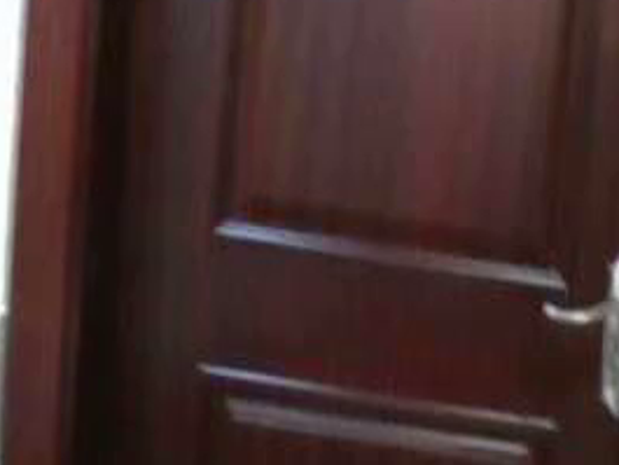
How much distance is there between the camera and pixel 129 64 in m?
0.967

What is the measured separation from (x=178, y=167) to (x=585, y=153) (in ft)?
1.634

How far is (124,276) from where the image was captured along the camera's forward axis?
0.978 meters

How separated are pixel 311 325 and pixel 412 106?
0.237m

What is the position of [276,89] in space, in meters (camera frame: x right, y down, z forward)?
(-0.037, -0.130, 0.956)

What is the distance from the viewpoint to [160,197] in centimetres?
97.5

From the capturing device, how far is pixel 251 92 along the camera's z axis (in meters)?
0.961

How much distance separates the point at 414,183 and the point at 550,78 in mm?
190

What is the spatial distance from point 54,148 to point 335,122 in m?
0.316

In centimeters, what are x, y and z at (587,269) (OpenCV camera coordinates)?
(33.9, 3.4, 89.7)

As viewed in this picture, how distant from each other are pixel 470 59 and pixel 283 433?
414 millimetres

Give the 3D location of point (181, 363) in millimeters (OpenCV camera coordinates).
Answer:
(-156, 123, 971)

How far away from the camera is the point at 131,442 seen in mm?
978

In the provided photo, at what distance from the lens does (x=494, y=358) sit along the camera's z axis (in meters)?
0.916

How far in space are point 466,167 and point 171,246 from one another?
0.370 m

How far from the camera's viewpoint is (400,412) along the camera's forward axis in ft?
3.062

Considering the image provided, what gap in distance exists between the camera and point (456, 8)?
921mm

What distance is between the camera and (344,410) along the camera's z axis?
3.093 feet
